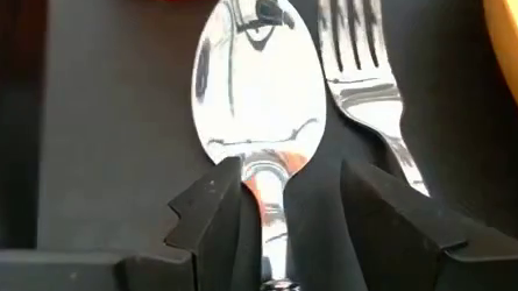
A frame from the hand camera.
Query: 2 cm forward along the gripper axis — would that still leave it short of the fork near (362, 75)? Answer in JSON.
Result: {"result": true}
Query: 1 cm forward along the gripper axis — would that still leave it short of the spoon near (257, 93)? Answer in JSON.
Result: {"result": true}
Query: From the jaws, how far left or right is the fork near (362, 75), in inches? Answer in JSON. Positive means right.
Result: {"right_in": 1.2}
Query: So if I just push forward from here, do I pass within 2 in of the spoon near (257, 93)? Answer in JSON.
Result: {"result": true}
